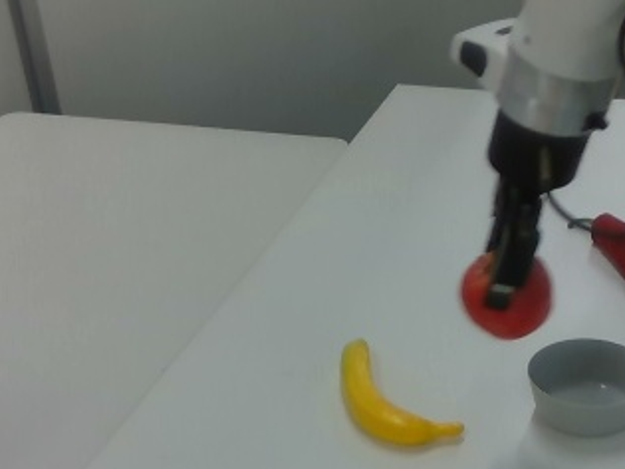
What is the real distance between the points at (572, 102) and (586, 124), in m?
0.027
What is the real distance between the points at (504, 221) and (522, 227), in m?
0.037
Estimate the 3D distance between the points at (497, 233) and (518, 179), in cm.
5.8
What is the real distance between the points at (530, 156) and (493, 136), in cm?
4.1
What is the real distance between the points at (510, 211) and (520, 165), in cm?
4.1
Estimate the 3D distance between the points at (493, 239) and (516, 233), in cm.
4.8
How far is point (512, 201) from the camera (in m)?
0.955
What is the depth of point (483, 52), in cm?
91.9
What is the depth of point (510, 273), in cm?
98.0
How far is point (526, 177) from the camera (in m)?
0.937
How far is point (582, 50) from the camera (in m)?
0.852
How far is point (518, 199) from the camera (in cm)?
95.2
